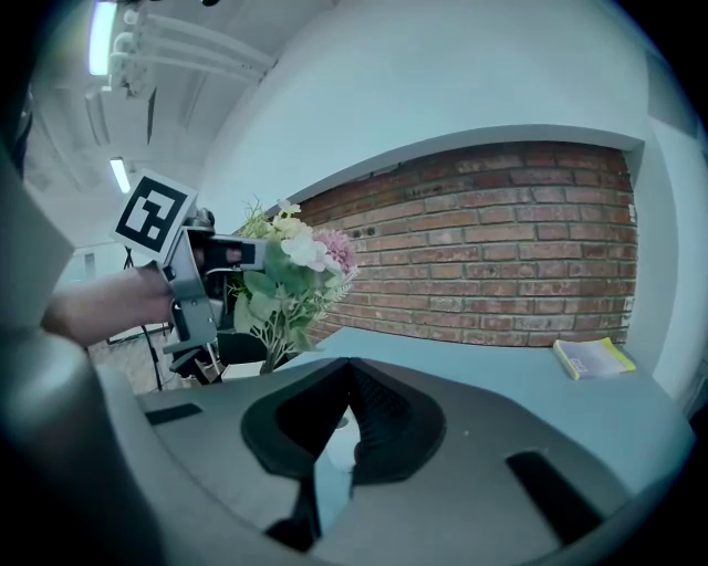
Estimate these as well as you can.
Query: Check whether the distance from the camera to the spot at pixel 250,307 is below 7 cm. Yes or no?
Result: no
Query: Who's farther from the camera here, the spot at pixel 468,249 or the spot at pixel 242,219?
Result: spot at pixel 242,219
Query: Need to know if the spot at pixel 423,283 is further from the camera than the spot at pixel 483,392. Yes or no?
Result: yes
